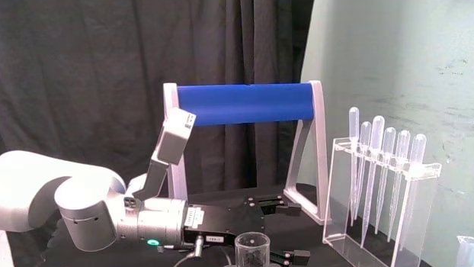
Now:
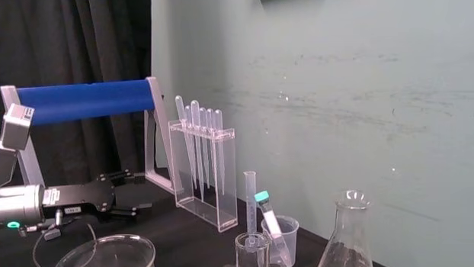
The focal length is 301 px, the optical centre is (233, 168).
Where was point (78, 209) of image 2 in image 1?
[221, 239]
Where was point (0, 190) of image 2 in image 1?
[146, 202]
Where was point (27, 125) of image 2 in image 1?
[187, 137]
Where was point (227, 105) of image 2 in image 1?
[390, 119]
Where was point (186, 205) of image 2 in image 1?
[334, 243]
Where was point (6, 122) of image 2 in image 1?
[165, 131]
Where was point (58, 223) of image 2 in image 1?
[197, 254]
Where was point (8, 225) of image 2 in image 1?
[148, 242]
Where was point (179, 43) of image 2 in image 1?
[338, 42]
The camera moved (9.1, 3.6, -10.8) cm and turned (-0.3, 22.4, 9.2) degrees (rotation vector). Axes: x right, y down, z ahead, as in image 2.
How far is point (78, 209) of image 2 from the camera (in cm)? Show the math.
Same point in image 1: (221, 239)
Lens distortion: small
Without the rotation = (221, 239) rotated by (0.3, -22.4, -9.2) degrees = (109, 255)
Disparity in y = 255 − 209 = 46 px
Pixels from centre = 255 − 168 = 87 px
Depth = (focal length × move down − pixels from centre × move ahead) ÷ disparity = (301 × 3.6 − 87 × (-10.8)) ÷ 46 = (1083.6 − (-939.6)) ÷ 46 = 2023.2 ÷ 46 = 44.0 cm
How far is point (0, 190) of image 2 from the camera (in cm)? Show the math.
Same point in image 1: (146, 202)
Lens distortion: small
Without the rotation = (146, 202) rotated by (0.3, -22.4, -9.2) degrees = (3, 235)
Disparity in y = 235 − 190 = 45 px
Pixels from centre = 235 − 168 = 67 px
Depth = (focal length × move down − pixels from centre × move ahead) ÷ disparity = (301 × 3.6 − 67 × (-10.8)) ÷ 45 = (1083.6 − (-723.6)) ÷ 45 = 1807.2 ÷ 45 = 40.2 cm
